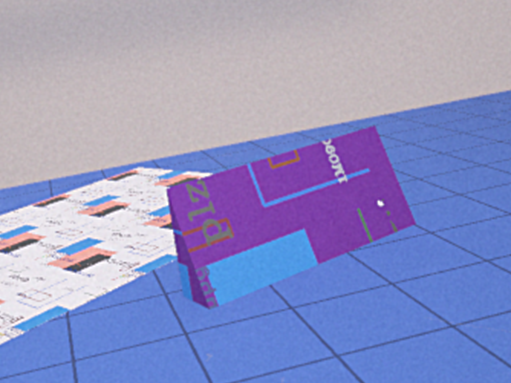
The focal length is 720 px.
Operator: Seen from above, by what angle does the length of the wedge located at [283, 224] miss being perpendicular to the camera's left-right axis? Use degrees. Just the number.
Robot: 55
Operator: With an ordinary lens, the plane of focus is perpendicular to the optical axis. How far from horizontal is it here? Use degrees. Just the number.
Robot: 75
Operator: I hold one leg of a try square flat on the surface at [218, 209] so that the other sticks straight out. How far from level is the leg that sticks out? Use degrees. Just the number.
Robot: 23
